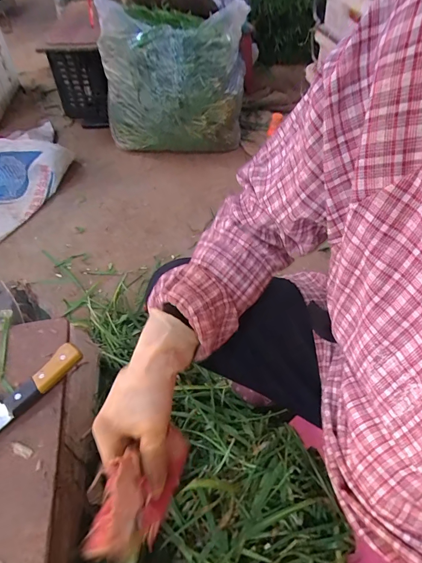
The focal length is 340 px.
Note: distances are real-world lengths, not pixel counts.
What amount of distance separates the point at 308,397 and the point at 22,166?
1.26 meters

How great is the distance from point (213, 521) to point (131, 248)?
798 mm

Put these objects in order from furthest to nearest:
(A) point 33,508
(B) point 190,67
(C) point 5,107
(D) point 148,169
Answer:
(C) point 5,107 → (D) point 148,169 → (B) point 190,67 → (A) point 33,508

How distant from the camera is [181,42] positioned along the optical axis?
1153mm

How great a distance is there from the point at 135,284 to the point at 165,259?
130 mm

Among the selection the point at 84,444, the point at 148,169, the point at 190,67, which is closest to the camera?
the point at 84,444

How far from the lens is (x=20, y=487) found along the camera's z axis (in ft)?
1.18

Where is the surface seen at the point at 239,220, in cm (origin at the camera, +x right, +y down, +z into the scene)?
(3.2, -6.7, 37.4)

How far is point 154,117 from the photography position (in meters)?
1.27

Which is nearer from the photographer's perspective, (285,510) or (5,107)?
(285,510)

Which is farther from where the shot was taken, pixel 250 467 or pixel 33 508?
pixel 250 467

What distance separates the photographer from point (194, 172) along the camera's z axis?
1.35 metres

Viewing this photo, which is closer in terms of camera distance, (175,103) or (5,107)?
(175,103)

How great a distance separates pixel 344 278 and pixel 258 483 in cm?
42.3

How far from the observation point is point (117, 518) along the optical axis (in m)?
0.27

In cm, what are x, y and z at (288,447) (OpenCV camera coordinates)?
(13.5, 28.8, 57.3)

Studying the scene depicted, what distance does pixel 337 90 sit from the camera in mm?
234

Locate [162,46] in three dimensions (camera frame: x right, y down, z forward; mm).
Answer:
(-163, -788, 1143)

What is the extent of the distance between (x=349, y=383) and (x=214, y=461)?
1.144ft

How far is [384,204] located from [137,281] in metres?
0.85

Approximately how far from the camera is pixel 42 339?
0.47 m

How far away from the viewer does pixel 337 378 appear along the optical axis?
0.38 metres

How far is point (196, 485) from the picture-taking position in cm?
51.1
